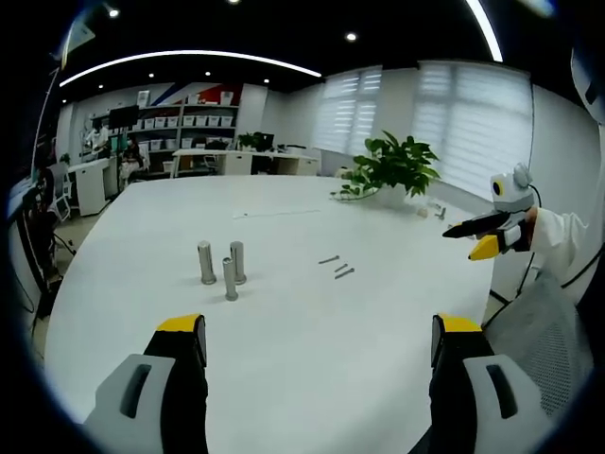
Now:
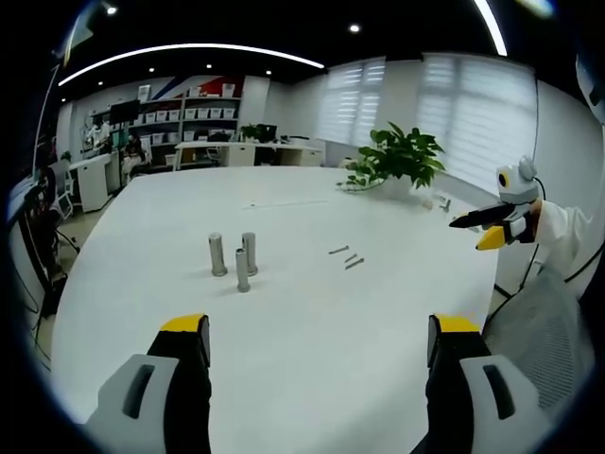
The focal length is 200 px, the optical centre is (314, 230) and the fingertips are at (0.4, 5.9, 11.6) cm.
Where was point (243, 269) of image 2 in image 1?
[231, 278]
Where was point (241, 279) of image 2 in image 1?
[229, 288]
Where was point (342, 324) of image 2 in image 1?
[332, 334]
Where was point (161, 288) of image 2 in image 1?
[153, 293]
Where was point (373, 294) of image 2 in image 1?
[365, 303]
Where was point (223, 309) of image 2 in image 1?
[215, 315]
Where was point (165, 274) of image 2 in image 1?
[157, 280]
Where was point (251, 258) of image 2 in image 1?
[240, 267]
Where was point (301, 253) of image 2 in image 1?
[291, 263]
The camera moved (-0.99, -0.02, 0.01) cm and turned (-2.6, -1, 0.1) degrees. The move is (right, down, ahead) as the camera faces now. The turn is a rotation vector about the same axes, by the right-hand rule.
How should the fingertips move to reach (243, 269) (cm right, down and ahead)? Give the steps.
In image 1: (231, 278)
Lens distortion: small
Corrected for the turn = (231, 278) rotated by (2.6, 1, -0.1) degrees = (236, 268)
Shift in x = 236 − 243 = -7 px, too small to triangulate
Depth by eye ≈ 24.1 cm
Right of the camera ≈ -9.0 cm
Down from the camera ≈ 5.0 cm
From the fingertips = (right, down, depth) − fingertips = (-9.0, 5.0, 24.1) − (0.4, 5.9, 11.6) = (-9.4, -0.9, 12.5) cm
If I closed now, would that point be between the fingertips? no
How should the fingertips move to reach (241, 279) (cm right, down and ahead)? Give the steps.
In image 1: (229, 288)
Lens distortion: small
Corrected for the turn = (229, 288) rotated by (2.6, 1, -0.1) degrees = (234, 278)
Shift in x = 234 − 241 = -7 px, too small to triangulate
Depth by eye ≈ 24.7 cm
Right of the camera ≈ -9.7 cm
Down from the camera ≈ 6.5 cm
From the fingertips = (right, down, depth) − fingertips = (-9.7, 6.5, 24.7) − (0.4, 5.9, 11.6) = (-10.1, 0.6, 13.1) cm
If I closed now, would that point be between the fingertips? no
